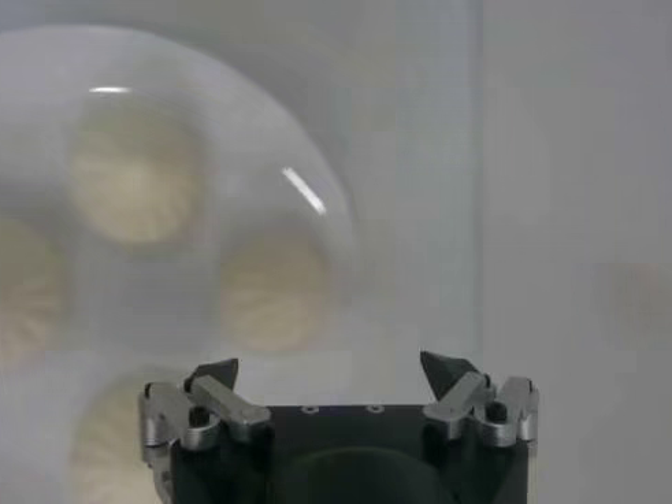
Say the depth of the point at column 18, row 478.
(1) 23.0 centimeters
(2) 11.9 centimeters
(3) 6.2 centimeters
1

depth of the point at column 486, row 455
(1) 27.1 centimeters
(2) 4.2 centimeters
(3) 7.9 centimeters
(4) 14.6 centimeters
4

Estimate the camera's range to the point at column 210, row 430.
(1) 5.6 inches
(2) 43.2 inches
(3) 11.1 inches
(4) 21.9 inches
1

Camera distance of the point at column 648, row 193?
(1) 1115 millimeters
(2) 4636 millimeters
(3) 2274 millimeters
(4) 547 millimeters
4

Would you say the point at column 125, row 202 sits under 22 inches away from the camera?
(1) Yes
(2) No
1

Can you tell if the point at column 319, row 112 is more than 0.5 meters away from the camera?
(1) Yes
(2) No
2

